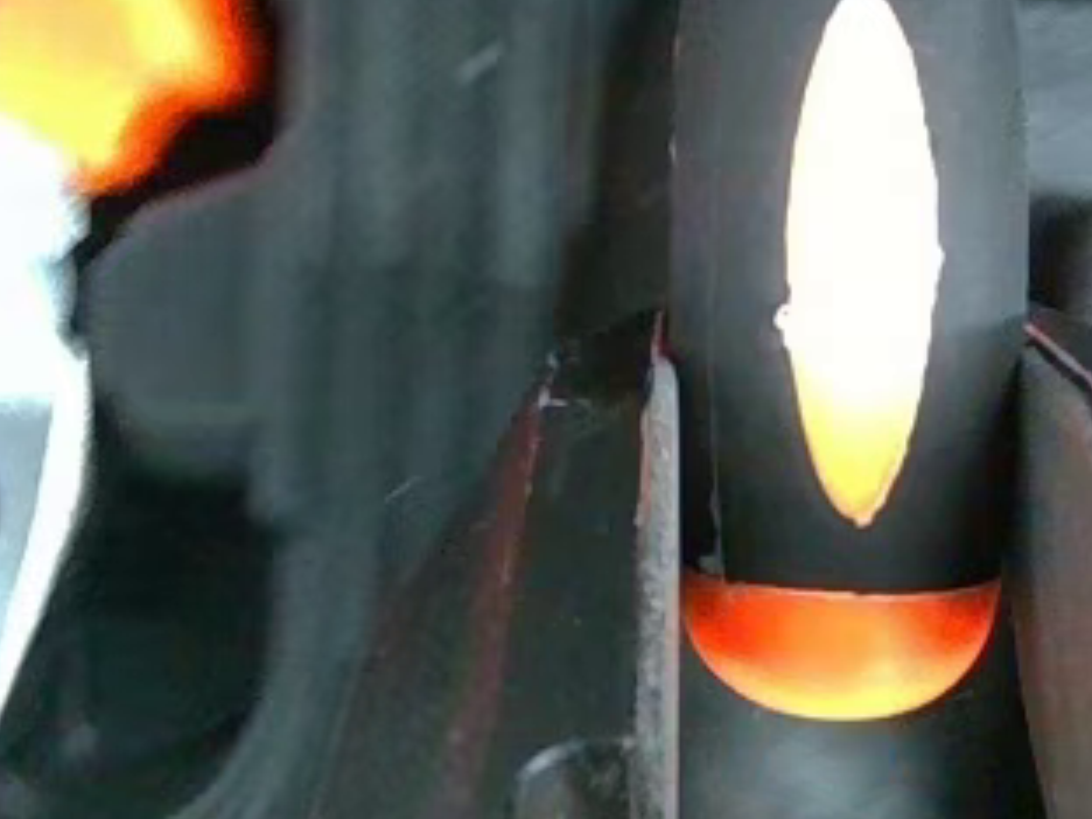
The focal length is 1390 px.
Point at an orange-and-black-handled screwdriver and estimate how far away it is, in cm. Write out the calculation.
Position in the image: (848, 103)
Opposite edges: (677, 78), (1016, 78)
Apparent size = 1016 - 677 = 339 px
Actual size ≈ 2.1 cm
Depth = focal length * actual size / apparent size = 1390 * 2.1 / 339 = 8.6 cm
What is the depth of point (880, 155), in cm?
8.1
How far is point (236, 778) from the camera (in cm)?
10.7
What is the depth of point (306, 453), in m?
0.104
